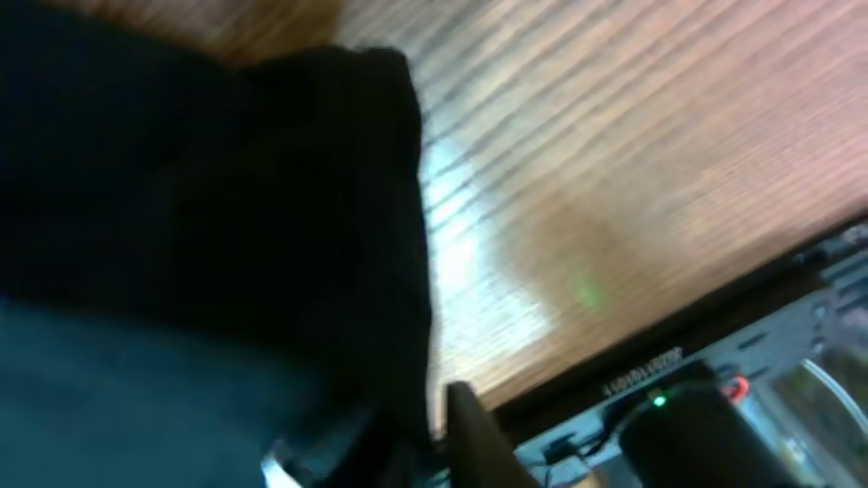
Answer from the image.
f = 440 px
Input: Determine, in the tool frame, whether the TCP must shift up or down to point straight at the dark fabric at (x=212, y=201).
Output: up
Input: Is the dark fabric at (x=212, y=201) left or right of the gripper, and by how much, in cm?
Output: 6.9 cm to the left
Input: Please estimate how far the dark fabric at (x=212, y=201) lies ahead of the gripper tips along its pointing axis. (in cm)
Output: 6.0 cm
